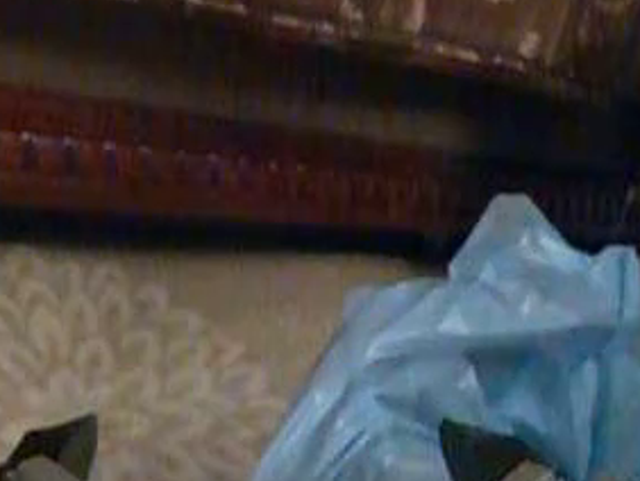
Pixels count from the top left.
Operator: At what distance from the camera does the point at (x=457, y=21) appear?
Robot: Close to 78.2 centimetres.
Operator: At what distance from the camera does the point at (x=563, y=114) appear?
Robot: Close to 112.4 centimetres.
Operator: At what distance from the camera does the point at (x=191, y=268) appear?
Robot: Close to 87.8 centimetres.
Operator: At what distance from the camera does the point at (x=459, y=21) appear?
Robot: Close to 78.4 centimetres.
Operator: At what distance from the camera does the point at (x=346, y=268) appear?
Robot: Close to 103.5 centimetres.
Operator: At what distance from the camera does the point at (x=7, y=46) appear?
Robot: Close to 62.1 centimetres.
